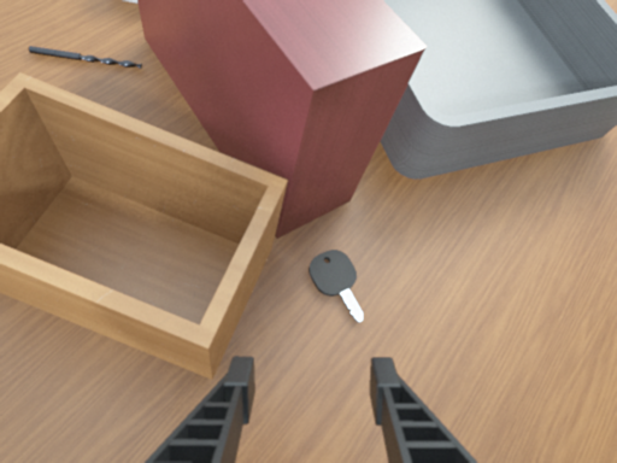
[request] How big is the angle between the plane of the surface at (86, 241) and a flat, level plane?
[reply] 0°.
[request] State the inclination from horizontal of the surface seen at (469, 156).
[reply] 90°.
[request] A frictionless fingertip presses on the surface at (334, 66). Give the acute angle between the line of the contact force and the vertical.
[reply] 0°.
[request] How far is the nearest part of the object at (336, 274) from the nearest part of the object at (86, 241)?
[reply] 2.4 centimetres.
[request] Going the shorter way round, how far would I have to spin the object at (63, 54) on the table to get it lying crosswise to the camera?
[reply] 2°.
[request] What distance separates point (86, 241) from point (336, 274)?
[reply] 13.7 centimetres.
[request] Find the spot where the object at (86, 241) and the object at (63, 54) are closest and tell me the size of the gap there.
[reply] 8.2 centimetres.
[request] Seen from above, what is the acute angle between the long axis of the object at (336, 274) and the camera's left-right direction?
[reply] 62°.
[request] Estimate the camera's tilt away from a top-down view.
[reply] 28°.
